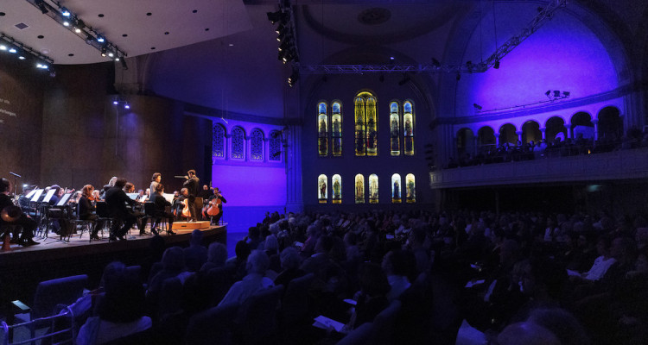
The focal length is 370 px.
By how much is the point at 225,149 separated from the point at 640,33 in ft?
64.9

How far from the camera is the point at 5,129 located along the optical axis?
10.7 meters

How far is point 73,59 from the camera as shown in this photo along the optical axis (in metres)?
12.2

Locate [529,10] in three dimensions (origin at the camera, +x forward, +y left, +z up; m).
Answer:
(16.83, -9.39, 7.41)

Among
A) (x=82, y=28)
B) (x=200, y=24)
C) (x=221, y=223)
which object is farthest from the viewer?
(x=221, y=223)

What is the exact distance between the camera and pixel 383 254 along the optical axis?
19.7ft

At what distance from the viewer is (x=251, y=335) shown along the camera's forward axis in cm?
316

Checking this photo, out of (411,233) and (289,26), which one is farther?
(289,26)

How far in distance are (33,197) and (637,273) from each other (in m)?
10.2

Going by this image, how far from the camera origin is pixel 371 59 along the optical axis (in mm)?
23750

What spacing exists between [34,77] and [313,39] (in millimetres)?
13604

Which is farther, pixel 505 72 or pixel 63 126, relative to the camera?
pixel 505 72

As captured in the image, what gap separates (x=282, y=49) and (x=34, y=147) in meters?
8.85

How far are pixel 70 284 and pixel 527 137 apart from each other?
22.6 m

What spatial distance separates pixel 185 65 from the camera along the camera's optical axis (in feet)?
58.6

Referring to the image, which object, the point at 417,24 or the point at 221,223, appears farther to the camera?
the point at 417,24

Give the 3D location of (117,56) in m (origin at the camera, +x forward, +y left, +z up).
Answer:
(11.89, 6.69, 3.76)

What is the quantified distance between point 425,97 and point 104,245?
69.1ft

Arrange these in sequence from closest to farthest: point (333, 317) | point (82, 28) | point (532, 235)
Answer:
point (333, 317), point (532, 235), point (82, 28)

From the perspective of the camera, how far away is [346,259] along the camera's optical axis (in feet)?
17.9

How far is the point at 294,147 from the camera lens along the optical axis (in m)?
23.2

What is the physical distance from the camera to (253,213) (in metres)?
21.6

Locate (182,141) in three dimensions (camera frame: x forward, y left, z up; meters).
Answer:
(16.58, 6.37, 1.42)
